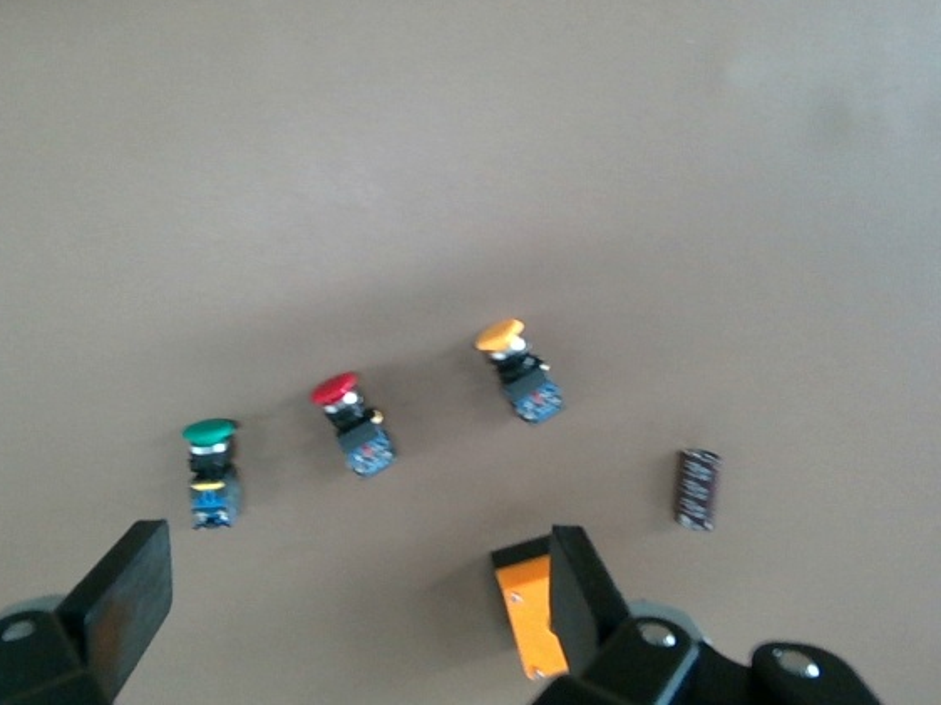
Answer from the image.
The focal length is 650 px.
Q1. How far ahead, along the approach direction, is the red cap at (332, 391) from the gripper fingers in metres?
A1. 0.330 m

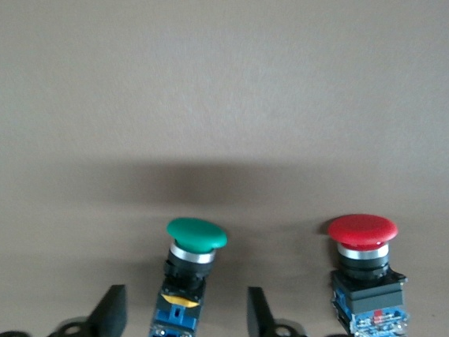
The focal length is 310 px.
Q2. How far ahead, along the approach direction, is the red-capped button at (360, 232) from the gripper fingers in metres?
A2. 0.024 m

